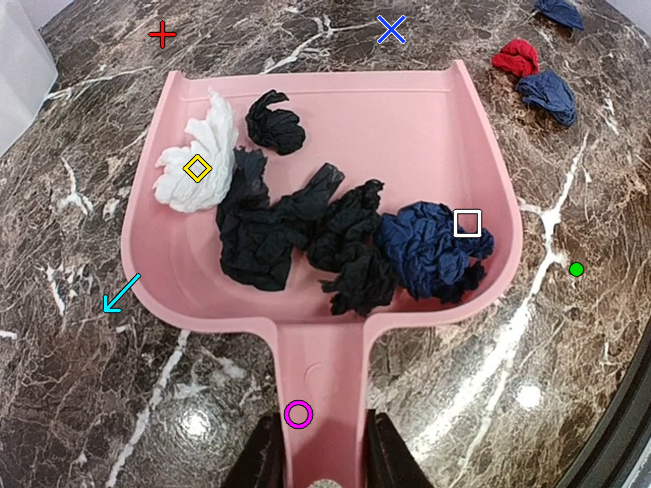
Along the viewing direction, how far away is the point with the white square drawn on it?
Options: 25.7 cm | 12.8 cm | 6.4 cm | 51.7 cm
12.8 cm
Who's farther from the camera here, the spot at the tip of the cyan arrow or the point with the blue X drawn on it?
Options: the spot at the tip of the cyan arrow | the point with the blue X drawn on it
the point with the blue X drawn on it
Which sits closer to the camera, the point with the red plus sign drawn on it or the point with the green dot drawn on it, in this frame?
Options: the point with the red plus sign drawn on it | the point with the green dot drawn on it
the point with the green dot drawn on it
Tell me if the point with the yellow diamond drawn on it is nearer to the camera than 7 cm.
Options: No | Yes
No
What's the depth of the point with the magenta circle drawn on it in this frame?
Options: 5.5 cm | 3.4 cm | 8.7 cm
8.7 cm
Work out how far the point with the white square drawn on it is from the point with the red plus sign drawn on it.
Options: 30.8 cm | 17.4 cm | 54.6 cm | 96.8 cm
30.8 cm
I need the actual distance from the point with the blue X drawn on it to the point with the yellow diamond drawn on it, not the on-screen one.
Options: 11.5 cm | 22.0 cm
22.0 cm
